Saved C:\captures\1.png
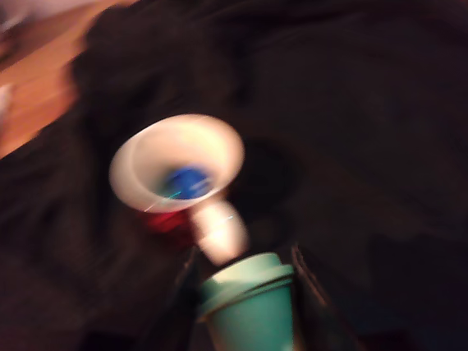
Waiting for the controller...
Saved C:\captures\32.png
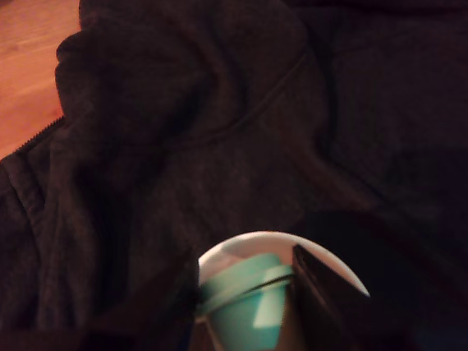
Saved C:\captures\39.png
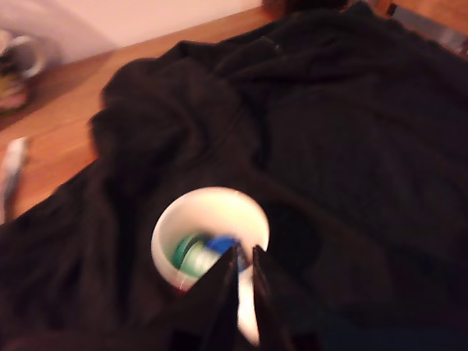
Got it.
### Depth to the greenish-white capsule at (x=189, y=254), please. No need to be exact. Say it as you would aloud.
Two hundred ninety-one millimetres

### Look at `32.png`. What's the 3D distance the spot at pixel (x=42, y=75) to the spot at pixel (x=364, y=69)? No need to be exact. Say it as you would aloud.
Two hundred forty-one millimetres

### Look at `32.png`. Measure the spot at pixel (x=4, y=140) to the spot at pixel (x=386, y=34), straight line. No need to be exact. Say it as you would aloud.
Two hundred ninety-five millimetres

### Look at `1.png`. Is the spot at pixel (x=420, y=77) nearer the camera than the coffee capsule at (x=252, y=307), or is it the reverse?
The coffee capsule at (x=252, y=307)

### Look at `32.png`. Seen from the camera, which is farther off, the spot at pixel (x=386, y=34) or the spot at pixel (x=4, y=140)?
The spot at pixel (x=386, y=34)

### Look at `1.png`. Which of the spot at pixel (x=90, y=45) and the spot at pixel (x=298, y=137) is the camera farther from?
The spot at pixel (x=90, y=45)

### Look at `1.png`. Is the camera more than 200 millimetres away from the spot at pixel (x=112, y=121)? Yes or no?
Yes

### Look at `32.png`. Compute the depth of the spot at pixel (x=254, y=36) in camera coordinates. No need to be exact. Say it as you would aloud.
Two hundred sixty-five millimetres

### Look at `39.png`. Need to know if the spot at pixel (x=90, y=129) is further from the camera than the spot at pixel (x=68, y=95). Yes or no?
No

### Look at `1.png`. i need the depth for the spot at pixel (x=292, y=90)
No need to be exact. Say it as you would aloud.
Three hundred ninety-eight millimetres

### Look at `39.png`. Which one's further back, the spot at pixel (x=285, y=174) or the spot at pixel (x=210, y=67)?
The spot at pixel (x=210, y=67)

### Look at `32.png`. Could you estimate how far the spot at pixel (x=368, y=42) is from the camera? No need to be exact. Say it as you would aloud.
Two hundred ninety-seven millimetres

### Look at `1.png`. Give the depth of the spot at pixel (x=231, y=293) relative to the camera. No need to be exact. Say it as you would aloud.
Ninety-two millimetres

